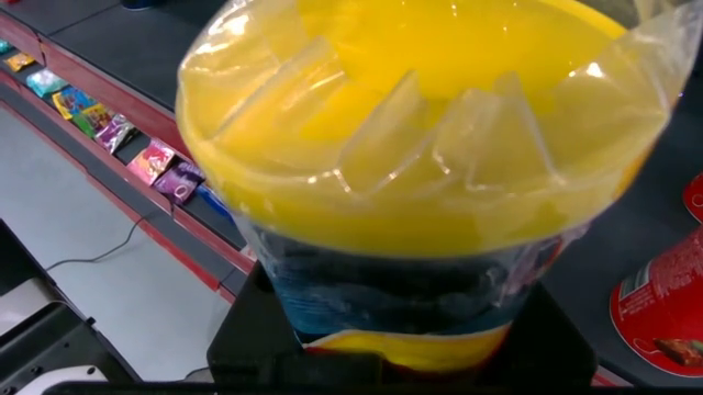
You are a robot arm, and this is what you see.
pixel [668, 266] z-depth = 19.7 cm
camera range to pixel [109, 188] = 143.3 cm
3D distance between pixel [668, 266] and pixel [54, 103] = 140.8 cm
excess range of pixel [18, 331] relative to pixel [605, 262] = 14.9 cm
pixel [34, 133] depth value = 173.0 cm
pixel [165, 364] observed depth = 113.5 cm
